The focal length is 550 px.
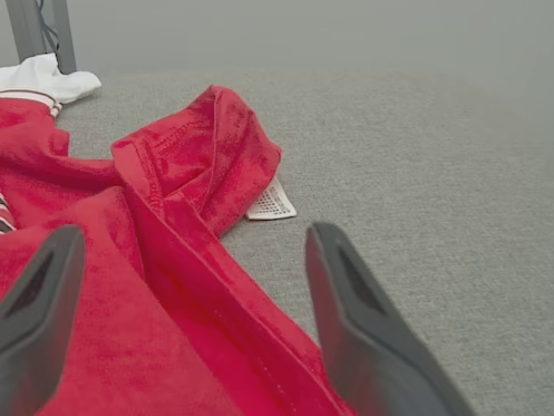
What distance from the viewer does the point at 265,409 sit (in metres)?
0.180

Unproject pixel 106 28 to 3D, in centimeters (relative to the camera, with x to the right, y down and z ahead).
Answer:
(-21.5, -22.7, 65.9)

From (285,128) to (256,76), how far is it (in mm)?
99

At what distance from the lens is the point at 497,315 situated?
0.234 metres

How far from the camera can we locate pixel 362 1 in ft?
2.348

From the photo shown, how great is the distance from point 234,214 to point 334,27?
1.783 feet

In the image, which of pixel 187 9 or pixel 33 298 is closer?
pixel 33 298

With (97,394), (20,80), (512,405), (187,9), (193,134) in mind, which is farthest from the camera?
(187,9)

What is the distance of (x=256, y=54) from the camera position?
0.727 metres

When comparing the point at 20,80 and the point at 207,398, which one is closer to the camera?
the point at 207,398

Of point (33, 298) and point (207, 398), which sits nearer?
point (33, 298)

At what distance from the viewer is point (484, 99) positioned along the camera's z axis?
424 millimetres

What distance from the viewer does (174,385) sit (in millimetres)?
148

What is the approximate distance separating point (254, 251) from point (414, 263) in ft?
0.227

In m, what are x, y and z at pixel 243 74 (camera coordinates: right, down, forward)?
(-0.027, -0.104, 0.425)

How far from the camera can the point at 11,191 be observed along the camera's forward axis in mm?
246

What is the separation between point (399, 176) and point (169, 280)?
157 mm

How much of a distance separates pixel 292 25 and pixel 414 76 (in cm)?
30.8

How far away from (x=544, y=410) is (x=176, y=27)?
60.5 cm

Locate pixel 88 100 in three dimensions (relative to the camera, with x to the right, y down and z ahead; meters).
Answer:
(-0.130, -0.074, 0.361)

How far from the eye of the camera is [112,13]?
2.135ft

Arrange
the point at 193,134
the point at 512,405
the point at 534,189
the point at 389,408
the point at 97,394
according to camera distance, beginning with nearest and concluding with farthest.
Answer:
1. the point at 389,408
2. the point at 97,394
3. the point at 512,405
4. the point at 193,134
5. the point at 534,189

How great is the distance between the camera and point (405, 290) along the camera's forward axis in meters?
0.236
